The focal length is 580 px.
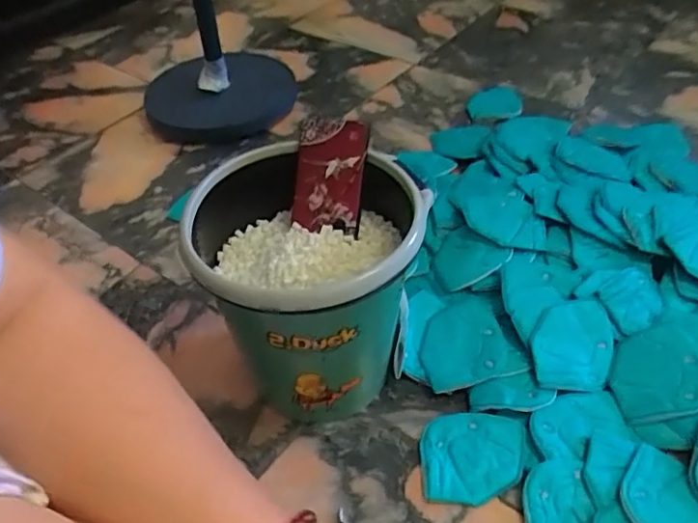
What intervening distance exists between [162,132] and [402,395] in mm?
753

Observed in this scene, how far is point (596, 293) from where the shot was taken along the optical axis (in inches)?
30.79

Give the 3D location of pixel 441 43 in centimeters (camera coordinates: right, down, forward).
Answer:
(21.5, -50.9, 138.0)

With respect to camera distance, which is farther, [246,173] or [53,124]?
[53,124]

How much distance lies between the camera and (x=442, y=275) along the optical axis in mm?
842

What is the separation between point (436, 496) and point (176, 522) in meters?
0.465

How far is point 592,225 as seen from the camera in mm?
854

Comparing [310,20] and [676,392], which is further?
[310,20]

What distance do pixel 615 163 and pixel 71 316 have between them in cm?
93.9

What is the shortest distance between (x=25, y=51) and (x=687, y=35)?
5.483ft

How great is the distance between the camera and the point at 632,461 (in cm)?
64.6

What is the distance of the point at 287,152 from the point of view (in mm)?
657

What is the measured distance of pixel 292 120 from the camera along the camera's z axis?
3.843ft

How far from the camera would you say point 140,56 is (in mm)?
1387

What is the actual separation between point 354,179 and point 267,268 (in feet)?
0.444

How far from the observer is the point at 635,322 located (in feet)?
2.495

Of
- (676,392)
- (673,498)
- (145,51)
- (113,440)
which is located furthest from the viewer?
(145,51)

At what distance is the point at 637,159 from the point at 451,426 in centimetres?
60.8

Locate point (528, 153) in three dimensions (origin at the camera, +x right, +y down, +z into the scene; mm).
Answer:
(299, -180, 997)

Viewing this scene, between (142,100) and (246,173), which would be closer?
(246,173)

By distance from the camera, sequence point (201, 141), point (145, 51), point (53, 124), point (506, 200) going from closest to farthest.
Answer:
1. point (506, 200)
2. point (201, 141)
3. point (53, 124)
4. point (145, 51)

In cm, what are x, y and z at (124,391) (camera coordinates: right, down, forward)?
(-11.0, 6.3, 27.7)

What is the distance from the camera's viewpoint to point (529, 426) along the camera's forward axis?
2.238ft
